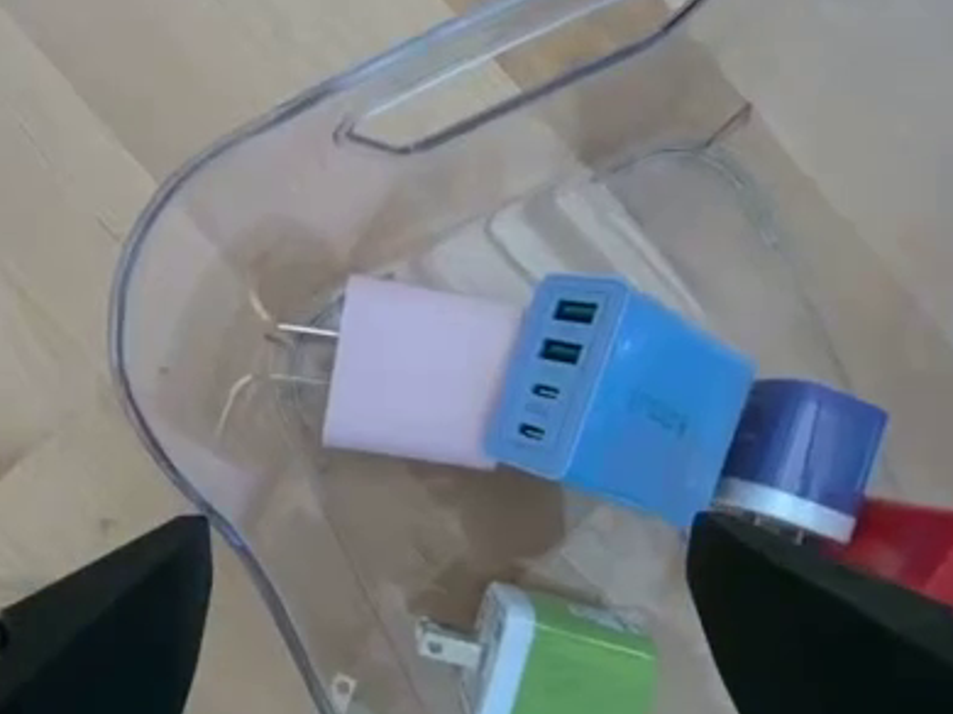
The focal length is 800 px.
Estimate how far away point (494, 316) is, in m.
0.191
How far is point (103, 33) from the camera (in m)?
0.215
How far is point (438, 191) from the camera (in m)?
0.219
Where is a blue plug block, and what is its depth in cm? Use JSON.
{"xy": [624, 385], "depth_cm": 17.2}
